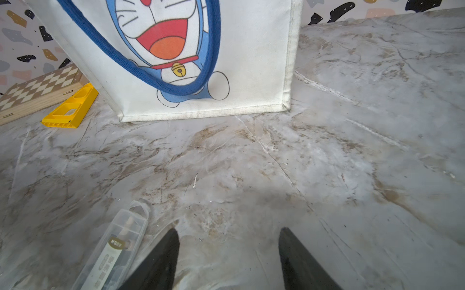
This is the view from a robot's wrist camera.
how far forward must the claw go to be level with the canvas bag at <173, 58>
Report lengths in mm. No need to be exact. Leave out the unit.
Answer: 174
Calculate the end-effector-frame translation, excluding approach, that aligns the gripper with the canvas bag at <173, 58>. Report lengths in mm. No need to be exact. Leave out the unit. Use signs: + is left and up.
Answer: [+75, +86]
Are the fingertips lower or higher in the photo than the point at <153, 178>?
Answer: lower
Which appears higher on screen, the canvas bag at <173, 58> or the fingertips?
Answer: the canvas bag at <173, 58>
